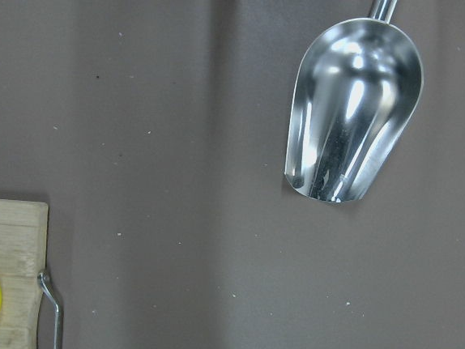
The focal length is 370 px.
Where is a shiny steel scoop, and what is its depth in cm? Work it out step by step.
Position in the image: (353, 112)
Edge pixels: (294, 85), (412, 113)
Size in pixels = √((412 - 294)² + (113 - 85)²) = 121 px
Actual size ≈ 9.6 cm
Depth = focal length × actual size / size in pixels = 370 × 9.6 / 121 = 29.4 cm
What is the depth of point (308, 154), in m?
0.31
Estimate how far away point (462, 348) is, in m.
0.34
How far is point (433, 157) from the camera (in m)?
0.33
